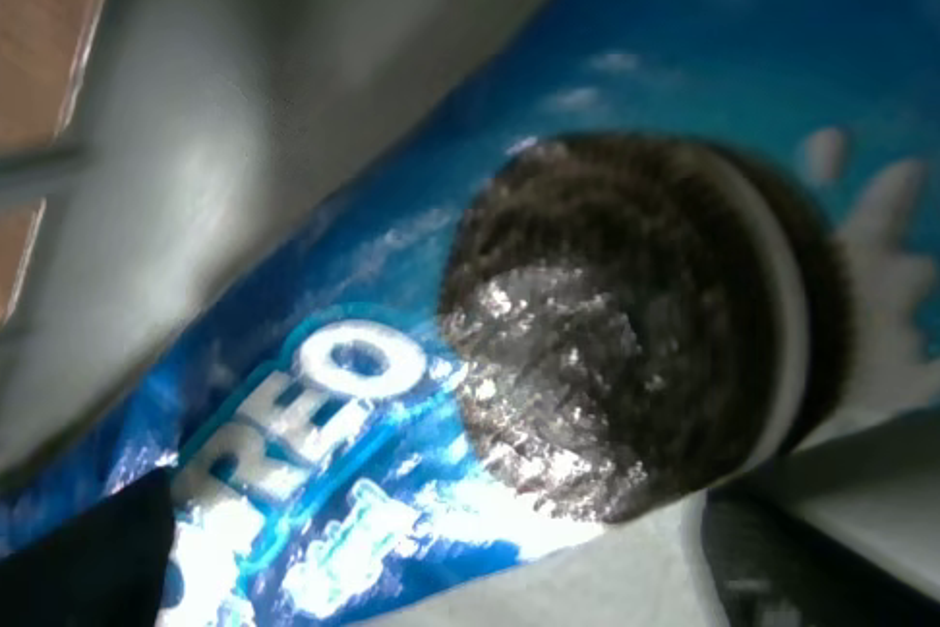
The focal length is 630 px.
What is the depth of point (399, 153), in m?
0.067
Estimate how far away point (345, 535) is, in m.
0.091
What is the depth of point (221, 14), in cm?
7.9
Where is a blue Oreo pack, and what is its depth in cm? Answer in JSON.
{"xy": [685, 258], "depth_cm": 5.5}
